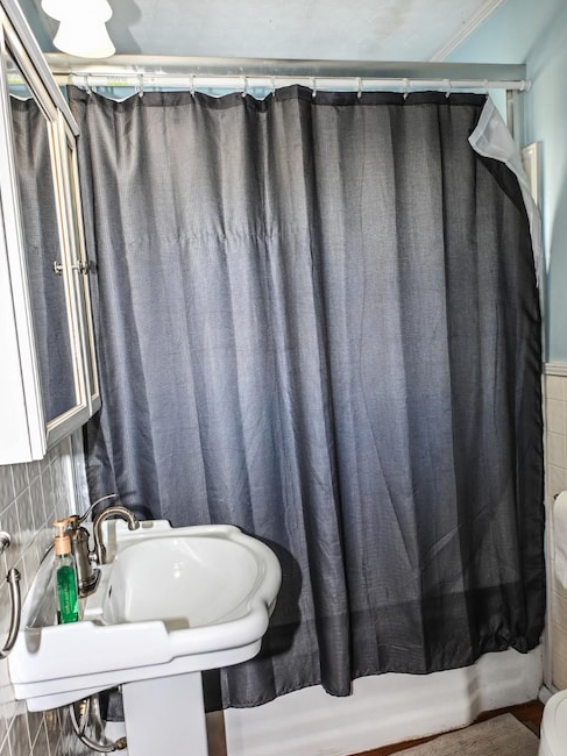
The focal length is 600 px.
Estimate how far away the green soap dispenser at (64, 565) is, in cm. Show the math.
Opposite edges: (64, 519), (69, 624)
Actual size: about 19.9 cm
Size in the image = sqrt((69 - 64)^2 + (624 - 519)^2) = 105 px
Distance from the camera = focal length * actual size / size in the image = 600 * 19.9 / 105 = 113.7 cm
